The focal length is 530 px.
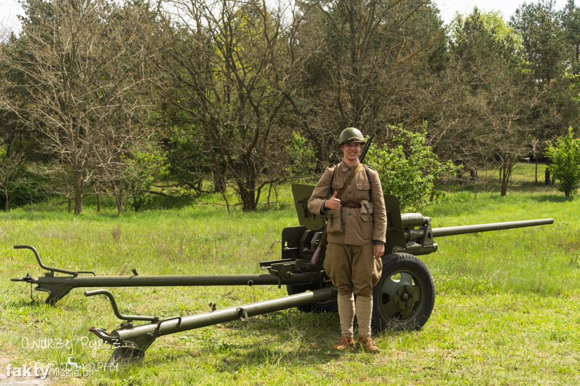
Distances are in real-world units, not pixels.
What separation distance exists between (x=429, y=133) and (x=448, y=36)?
18.8 m

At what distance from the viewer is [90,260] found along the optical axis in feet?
28.7

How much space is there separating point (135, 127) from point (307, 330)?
980 inches

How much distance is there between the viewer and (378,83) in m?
23.8

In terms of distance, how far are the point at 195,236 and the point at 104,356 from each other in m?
8.52

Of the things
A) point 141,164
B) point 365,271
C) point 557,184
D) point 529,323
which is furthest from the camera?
point 557,184

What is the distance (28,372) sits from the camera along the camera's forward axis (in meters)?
3.89

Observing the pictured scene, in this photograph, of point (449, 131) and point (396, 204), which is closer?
point (396, 204)

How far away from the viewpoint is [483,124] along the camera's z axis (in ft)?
107

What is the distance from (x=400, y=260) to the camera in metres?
5.42

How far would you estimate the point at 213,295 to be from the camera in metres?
7.03

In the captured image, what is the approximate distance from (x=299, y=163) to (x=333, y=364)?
71.5 ft

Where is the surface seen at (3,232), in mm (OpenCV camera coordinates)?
(-6021, 840, 11133)

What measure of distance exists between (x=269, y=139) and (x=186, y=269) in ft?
61.1

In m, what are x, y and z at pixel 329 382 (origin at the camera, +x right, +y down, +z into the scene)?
(0.32, 1.52, 4.23)

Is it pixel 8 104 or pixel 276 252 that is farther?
pixel 8 104

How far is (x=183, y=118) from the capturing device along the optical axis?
87.3ft

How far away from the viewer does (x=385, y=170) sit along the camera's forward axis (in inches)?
644

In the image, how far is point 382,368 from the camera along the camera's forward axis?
14.9 feet

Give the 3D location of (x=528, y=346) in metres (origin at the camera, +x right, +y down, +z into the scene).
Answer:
(2.37, 1.52, 5.26)

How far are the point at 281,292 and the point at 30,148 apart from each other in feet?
115

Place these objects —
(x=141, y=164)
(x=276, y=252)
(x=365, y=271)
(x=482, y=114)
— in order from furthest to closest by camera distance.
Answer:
(x=482, y=114) > (x=141, y=164) > (x=276, y=252) > (x=365, y=271)

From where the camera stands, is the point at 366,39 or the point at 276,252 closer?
the point at 276,252
